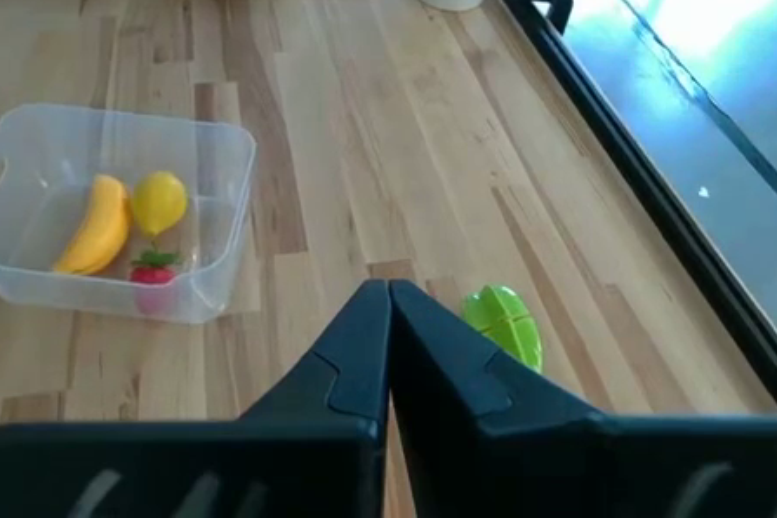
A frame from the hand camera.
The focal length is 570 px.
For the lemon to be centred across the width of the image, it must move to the right.
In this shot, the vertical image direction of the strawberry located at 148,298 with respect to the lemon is down.
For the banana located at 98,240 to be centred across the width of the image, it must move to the right.
